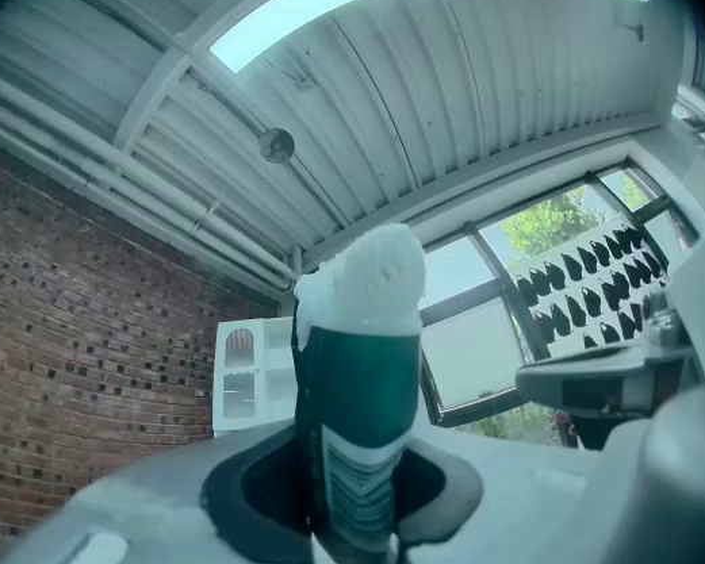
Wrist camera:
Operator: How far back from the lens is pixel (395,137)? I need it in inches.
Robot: 53.8
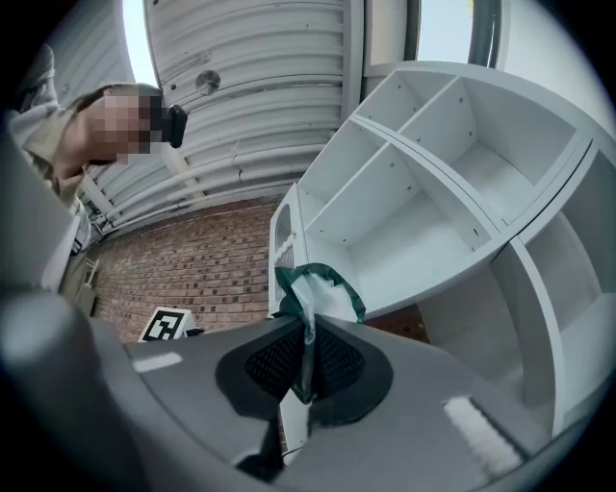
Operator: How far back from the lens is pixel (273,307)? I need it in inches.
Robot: 21.5
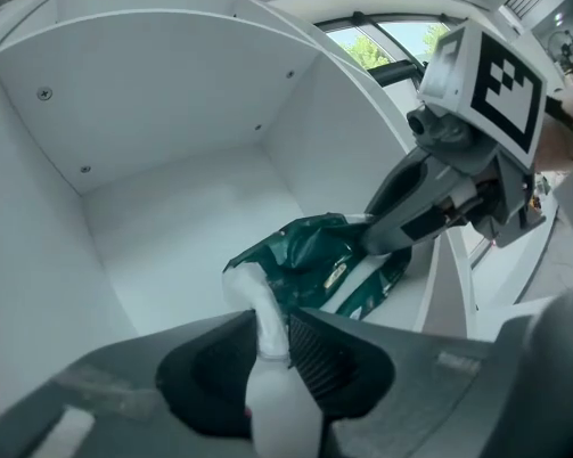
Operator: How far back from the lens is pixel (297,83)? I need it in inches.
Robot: 9.5
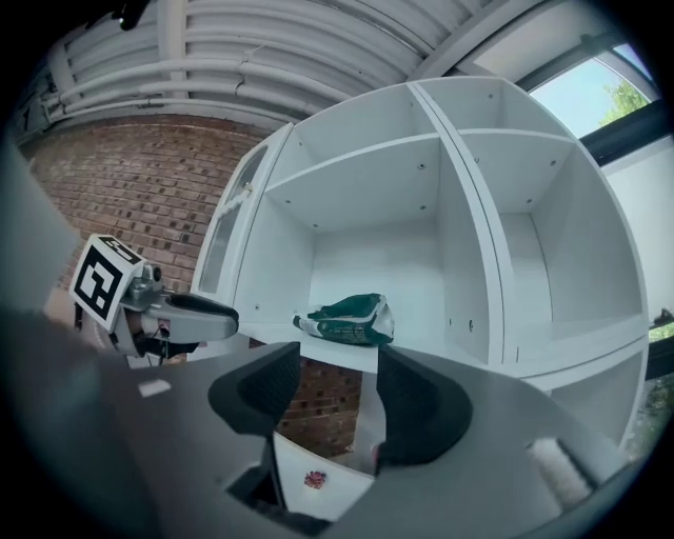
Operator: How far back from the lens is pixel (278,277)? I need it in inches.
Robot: 15.2
